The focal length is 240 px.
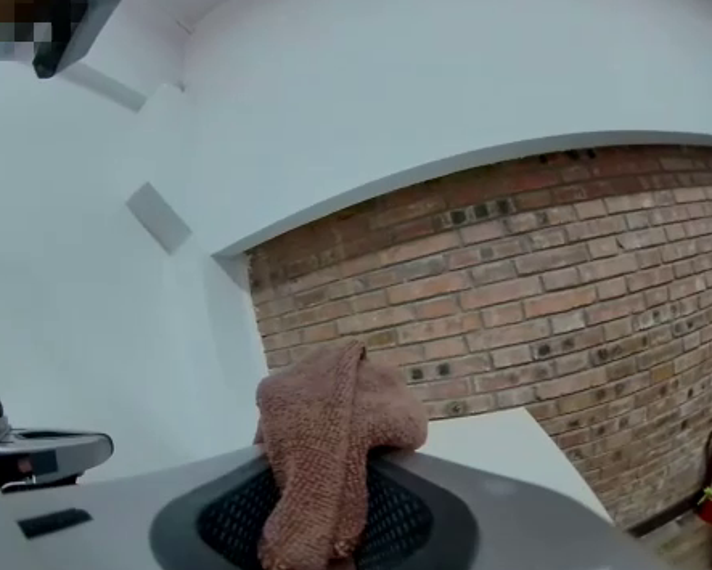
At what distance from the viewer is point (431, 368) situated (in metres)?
0.685

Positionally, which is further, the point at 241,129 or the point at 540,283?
the point at 241,129

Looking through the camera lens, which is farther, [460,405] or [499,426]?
[460,405]

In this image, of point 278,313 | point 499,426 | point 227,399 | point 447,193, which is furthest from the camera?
point 278,313

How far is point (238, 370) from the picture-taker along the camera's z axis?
2.340 feet

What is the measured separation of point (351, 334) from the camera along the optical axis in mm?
762

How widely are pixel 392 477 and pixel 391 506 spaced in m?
0.011

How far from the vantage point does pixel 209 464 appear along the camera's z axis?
6.1cm

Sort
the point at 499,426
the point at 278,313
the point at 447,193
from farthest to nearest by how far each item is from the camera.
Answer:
the point at 278,313, the point at 447,193, the point at 499,426

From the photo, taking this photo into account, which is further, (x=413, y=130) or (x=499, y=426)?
(x=413, y=130)

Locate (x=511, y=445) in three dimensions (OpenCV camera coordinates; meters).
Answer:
(0.358, 0.332, 0.432)

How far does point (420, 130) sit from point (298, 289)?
24.04 inches

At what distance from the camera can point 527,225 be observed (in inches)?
26.37

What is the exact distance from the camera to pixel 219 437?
0.553 meters

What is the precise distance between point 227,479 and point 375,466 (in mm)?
51

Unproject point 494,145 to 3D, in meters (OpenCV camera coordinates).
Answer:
(0.358, -0.363, 0.575)

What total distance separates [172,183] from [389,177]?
74.4cm

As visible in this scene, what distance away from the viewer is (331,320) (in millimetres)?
786

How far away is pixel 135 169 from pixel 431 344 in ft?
3.950

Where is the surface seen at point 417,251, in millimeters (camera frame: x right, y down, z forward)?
(183, -103, 746)

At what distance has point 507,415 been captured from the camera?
0.587 meters

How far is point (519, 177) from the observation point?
0.690 metres

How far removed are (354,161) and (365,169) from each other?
0.044m
